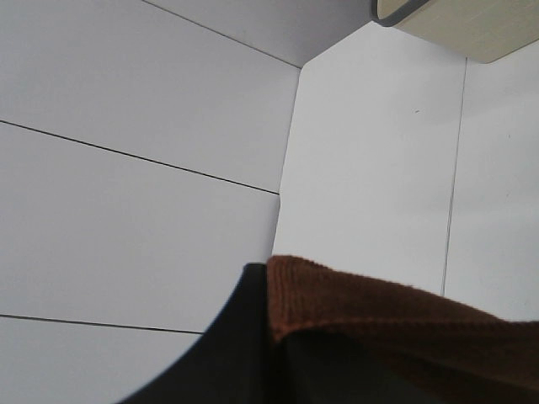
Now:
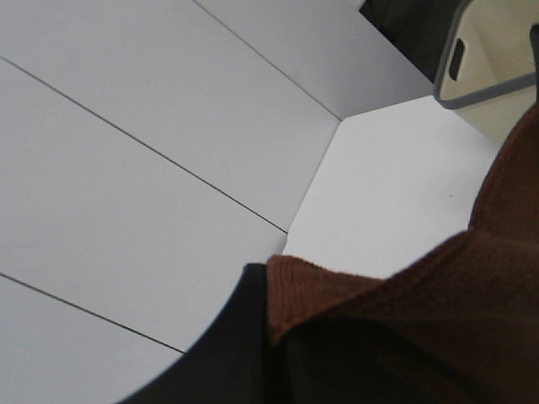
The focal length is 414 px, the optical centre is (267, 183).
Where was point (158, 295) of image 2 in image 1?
[172, 288]
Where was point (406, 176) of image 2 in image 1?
[373, 105]
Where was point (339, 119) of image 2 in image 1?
[299, 67]
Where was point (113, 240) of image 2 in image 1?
[111, 250]
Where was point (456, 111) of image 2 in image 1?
[396, 26]
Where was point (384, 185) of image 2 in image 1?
[355, 120]
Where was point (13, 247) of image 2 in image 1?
[16, 285]
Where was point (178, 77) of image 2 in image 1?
[124, 72]
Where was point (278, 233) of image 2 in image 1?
[269, 196]
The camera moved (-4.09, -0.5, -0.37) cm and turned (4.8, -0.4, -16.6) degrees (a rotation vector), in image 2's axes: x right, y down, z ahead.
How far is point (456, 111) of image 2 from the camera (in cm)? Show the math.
In image 1: (396, 26)
Lens distortion: small
With the camera's turn undone = (396, 26) rotated by (-4.8, 0.4, 16.6) degrees = (430, 106)
Parallax in x = 430 - 456 = -26 px
Pixels from centre = 430 - 267 = 163 px
Depth = (focal length * move right - pixels from centre * move ahead) / parallax = (414 * (-4.09) - 163 * (-0.37)) / (-26) = (-1693.26 - (-60.31)) / (-26) = -1632.95 / (-26) = 62.8 cm
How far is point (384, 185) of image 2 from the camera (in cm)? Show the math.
In image 1: (355, 120)
Lens distortion: small
With the camera's turn undone = (355, 120) rotated by (-4.8, 0.4, 16.6) degrees = (367, 183)
Parallax in x = 367 - 384 = -17 px
Pixels from centre = 367 - 267 = 100 px
Depth = (focal length * move right - pixels from centre * move ahead) / parallax = (414 * (-4.09) - 100 * (-0.37)) / (-17) = (-1693.26 - (-37)) / (-17) = -1656.26 / (-17) = 97.4 cm
